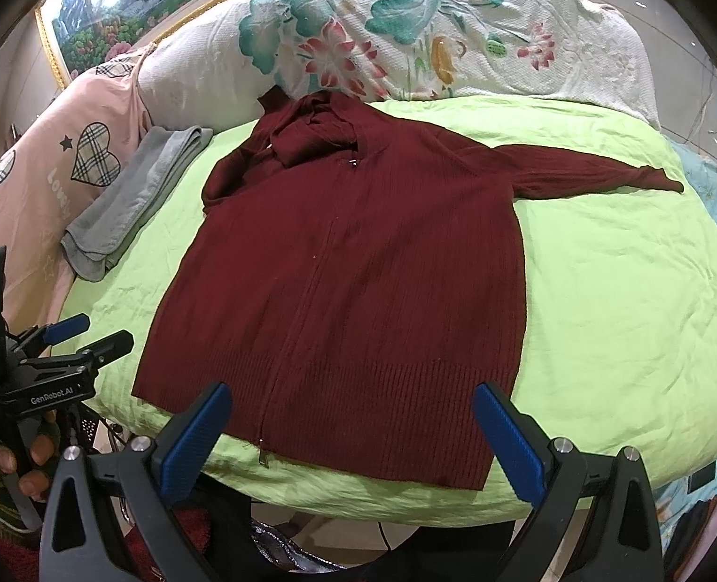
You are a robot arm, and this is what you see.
the spot at column 514, row 430 or the spot at column 584, row 348 nearer to camera
Answer:
the spot at column 514, row 430
Out of the spot at column 313, row 287 and the spot at column 259, row 59, which is closer in?
Answer:
the spot at column 313, row 287
What's the depth to the spot at column 411, row 303?
Answer:
0.262 m
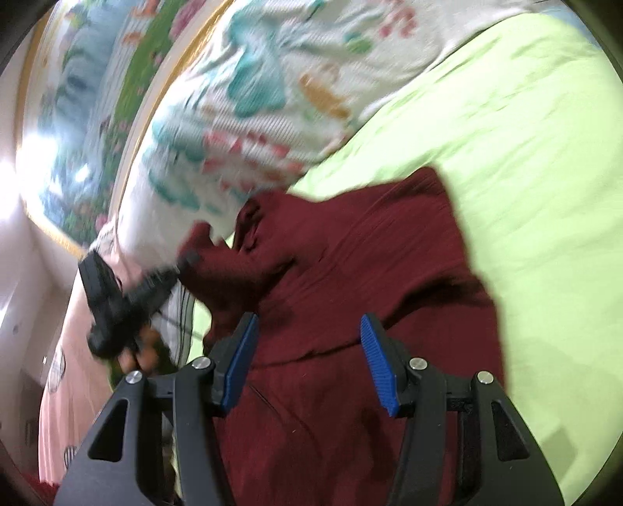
the spot at column 320, row 392 or the spot at column 398, row 184 nearer to camera
Answer:
the spot at column 320, row 392
Out of the spot at column 387, row 235 and the spot at column 287, row 336, which is closer in?
Answer:
the spot at column 387, row 235
What's the depth to the spot at column 467, row 294?
Answer:
0.147 m
